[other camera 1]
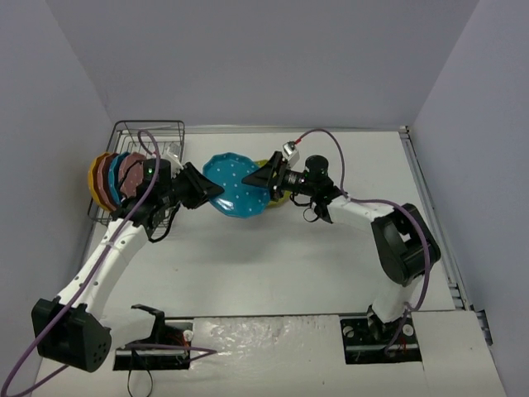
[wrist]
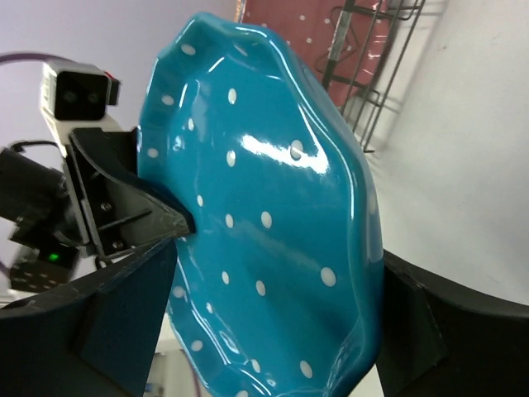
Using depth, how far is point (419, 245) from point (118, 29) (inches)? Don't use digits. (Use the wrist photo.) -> Twenty-three inches.
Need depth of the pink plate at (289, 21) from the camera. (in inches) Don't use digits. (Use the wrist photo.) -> Seventeen inches.
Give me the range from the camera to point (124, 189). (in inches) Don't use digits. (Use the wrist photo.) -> Nine inches.
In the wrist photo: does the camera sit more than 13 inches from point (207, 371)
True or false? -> False.
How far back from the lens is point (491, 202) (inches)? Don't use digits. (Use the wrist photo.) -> Ten inches.
